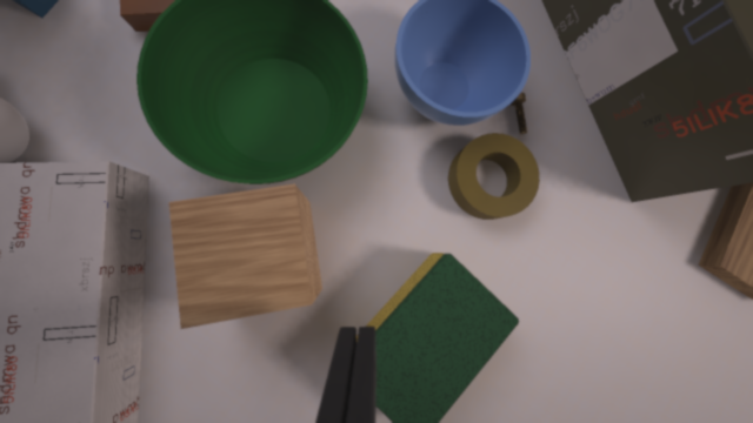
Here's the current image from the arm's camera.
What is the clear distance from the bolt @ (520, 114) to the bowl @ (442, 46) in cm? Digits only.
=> 1.8
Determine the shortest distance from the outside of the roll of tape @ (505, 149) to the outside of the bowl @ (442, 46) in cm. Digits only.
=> 1.0
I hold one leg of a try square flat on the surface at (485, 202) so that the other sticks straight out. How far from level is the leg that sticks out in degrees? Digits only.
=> 90
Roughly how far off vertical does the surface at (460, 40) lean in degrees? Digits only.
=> 39
